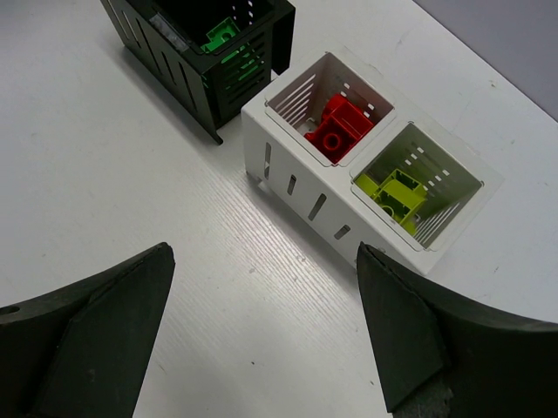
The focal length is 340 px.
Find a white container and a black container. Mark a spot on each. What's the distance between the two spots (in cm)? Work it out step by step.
White container: at (405, 141), depth: about 29.4 cm
Black container: at (210, 78), depth: about 29.6 cm
Difference across the image: about 17.8 cm
Depth difference = 29.6 - 29.4 = 0.2 cm
Total distance = sqrt(difference across the image^2 + depth difference^2) = sqrt(17.8^2 + 0.2^2) = 17.8 cm
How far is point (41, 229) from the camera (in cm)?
36.5
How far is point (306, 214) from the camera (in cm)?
34.3
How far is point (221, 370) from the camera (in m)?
0.338
